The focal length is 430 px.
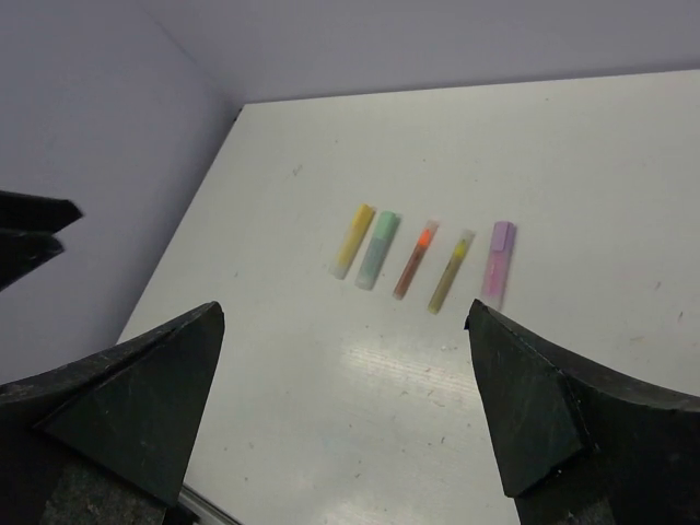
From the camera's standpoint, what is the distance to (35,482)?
6.7 cm

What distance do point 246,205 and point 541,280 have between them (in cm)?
53.8

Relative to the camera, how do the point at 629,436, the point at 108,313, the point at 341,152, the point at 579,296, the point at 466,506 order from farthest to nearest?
the point at 108,313
the point at 341,152
the point at 579,296
the point at 466,506
the point at 629,436

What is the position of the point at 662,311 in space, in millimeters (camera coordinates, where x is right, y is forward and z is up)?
(308, 432, -52)

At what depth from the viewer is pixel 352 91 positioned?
804mm

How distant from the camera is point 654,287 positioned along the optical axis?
1.457ft

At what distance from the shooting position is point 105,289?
31.95 inches

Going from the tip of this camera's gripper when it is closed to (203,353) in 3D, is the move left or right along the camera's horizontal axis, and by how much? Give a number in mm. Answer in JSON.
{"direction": "left", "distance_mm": 43}

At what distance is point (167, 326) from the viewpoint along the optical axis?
0.388 feet

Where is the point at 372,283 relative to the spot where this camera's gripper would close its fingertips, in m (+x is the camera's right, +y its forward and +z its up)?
(0.024, 0.454, -0.015)

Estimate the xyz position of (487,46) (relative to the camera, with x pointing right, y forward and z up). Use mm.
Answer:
(184, 612, 306)

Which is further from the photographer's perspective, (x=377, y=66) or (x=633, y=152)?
(x=377, y=66)

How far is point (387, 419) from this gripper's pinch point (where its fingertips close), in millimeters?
400

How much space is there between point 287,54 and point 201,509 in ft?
2.43

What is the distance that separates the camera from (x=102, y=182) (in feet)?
2.57

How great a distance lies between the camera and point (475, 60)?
0.64 metres

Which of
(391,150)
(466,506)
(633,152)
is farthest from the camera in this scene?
(391,150)

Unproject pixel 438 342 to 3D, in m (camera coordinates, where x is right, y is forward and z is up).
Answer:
(0.096, 0.524, -0.101)

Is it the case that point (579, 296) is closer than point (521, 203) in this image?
Yes

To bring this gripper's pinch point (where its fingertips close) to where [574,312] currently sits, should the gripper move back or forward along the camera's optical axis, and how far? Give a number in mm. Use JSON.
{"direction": "forward", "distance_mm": 319}

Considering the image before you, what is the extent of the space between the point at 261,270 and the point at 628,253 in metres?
0.52

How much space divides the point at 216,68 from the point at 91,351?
24.24 inches

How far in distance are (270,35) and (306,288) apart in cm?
45.4

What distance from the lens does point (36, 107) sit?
0.69 metres

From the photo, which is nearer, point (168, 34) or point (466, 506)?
point (466, 506)

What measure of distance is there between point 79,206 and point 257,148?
339 millimetres

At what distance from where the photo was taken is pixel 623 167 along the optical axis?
51.3 cm
